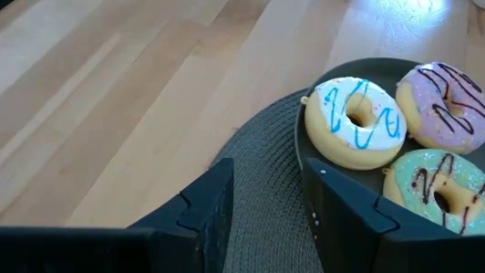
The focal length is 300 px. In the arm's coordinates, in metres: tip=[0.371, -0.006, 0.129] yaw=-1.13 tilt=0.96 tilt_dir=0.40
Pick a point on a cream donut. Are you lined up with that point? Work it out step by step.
Cream donut: pixel (359, 142)
Where the gripper would land if lowered vertically: (239, 249)
Offset right in the image: about 0.089 m
Offset up in the image: about 0.069 m
Image right, in the arm's axes = (cos(yaw), sin(yaw)) = (cos(-1.13), sin(-1.13)) = (0.427, -0.904)
Image up, in the arm's axes = (-sin(yaw), cos(yaw)) = (0.904, 0.427)
Move = offset right * image right + offset up * image up = 0.089 * (0.427, -0.904) + 0.069 * (0.904, 0.427) = (0.100, -0.051) m
Goal = tip + move = (0.371, -0.006) + (0.100, -0.051) = (0.471, -0.057) m
Length of the move = sqrt(0.100^2 + (-0.051)^2) = 0.112 m
Lined up (within 0.02 m)? 0.112 >= 0.02, so no
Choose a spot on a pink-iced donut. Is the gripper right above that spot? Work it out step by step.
Pink-iced donut: pixel (443, 101)
Where the gripper would land if lowered vertically: (239, 249)
Offset right in the image: about 0.166 m
Offset up in the image: about 0.105 m
Image right, in the arm's axes = (cos(yaw), sin(yaw)) = (cos(-1.13), sin(-1.13)) = (0.427, -0.904)
Image up, in the arm's axes = (-sin(yaw), cos(yaw)) = (0.904, 0.427)
Move = offset right * image right + offset up * image up = 0.166 * (0.427, -0.904) + 0.105 * (0.904, 0.427) = (0.166, -0.105) m
Goal = tip + move = (0.371, -0.006) + (0.166, -0.105) = (0.537, -0.111) m
Length of the move = sqrt(0.166^2 + (-0.105)^2) = 0.196 m
Lined up (within 0.02 m)? 0.196 >= 0.02, so no
